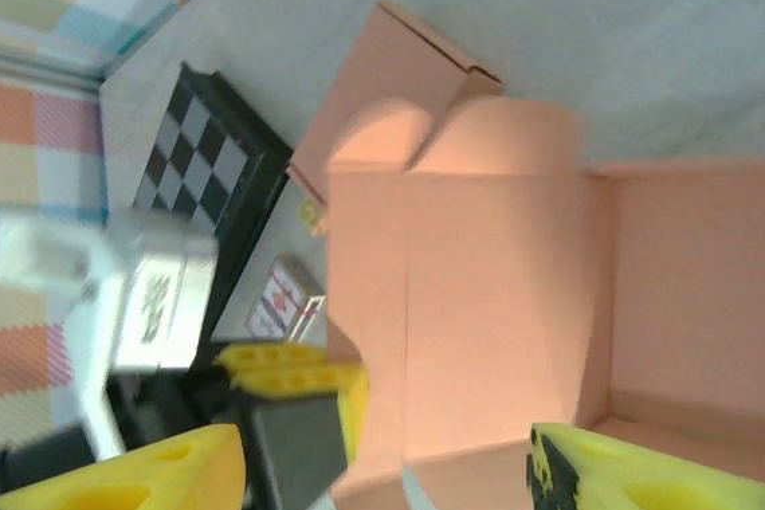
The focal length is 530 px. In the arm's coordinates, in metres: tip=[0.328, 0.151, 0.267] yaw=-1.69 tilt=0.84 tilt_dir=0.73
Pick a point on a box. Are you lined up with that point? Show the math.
Box: pixel (627, 301)
Where the gripper would land if it went straight down: (679, 334)
Offset right in the image ~ -0.026 m
Offset up in the image ~ 0.017 m
Image right, in the arm's axes = (cos(yaw), sin(yaw)) = (cos(-1.69), sin(-1.69)) = (-0.119, -0.993)
Image up, in the arm's axes = (-sin(yaw), cos(yaw)) = (0.993, -0.119)
Move = offset right * image right + offset up * image up = -0.026 * (-0.119, -0.993) + 0.017 * (0.993, -0.119) = (0.020, 0.024) m
Goal = tip + move = (0.328, 0.151) + (0.020, 0.024) = (0.348, 0.175) m
Length of the move = sqrt(0.020**2 + 0.024**2) = 0.031 m
Lined up (within 0.02 m)? 0.031 >= 0.02, so no
